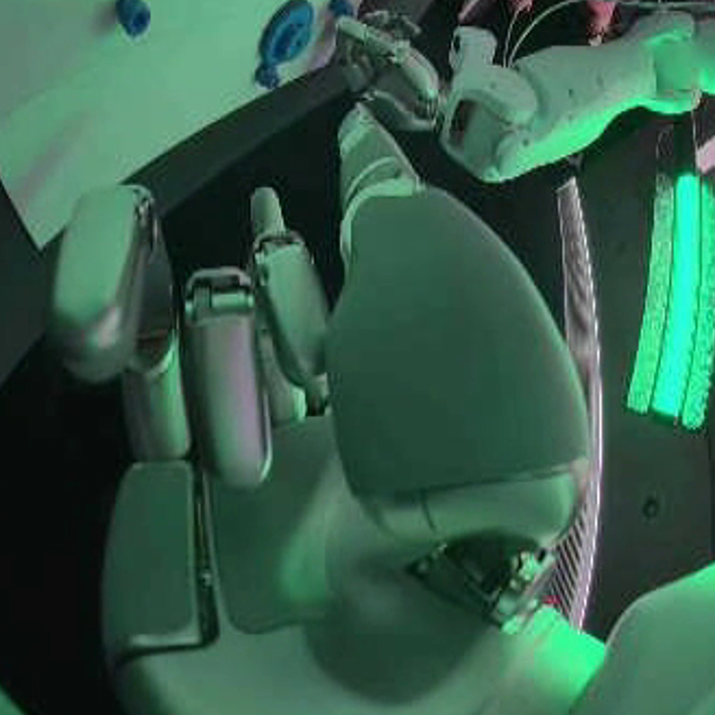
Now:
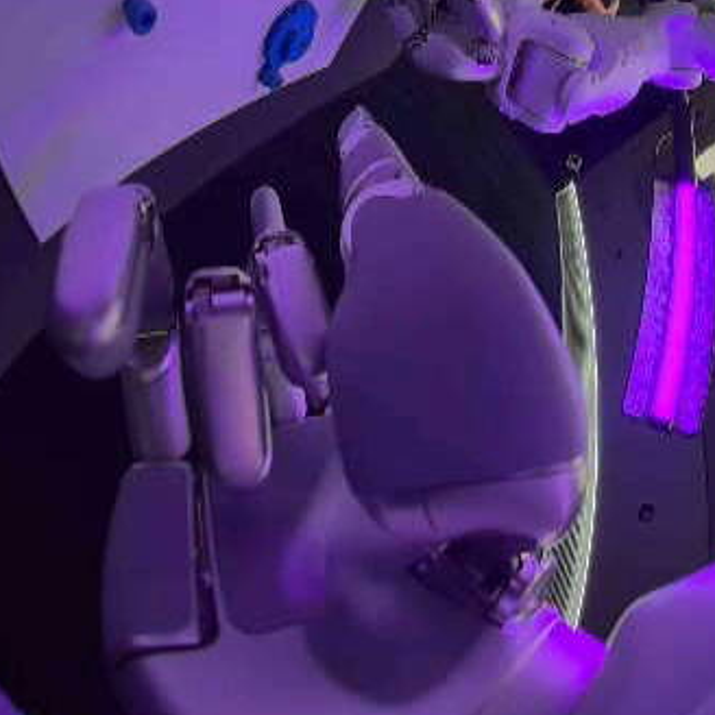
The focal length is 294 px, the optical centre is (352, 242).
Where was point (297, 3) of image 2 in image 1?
[293, 1]
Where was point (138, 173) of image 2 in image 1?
[137, 174]
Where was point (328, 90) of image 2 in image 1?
[327, 88]
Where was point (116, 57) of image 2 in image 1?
[110, 59]
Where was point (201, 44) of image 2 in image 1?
[197, 44]
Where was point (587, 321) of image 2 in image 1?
[589, 319]
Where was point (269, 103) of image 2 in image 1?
[267, 103]
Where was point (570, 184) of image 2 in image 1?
[570, 180]
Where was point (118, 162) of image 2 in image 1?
[117, 164]
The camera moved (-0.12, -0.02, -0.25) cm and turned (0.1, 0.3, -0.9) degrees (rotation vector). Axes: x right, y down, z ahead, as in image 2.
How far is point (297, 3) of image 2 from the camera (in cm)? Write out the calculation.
In image 1: (293, 1)
Lens distortion: too large to triangulate
Estimated depth ≈ 22.3 cm
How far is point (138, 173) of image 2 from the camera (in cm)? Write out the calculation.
In image 1: (137, 174)
Lens distortion: too large to triangulate
Estimated depth ≈ 20.9 cm
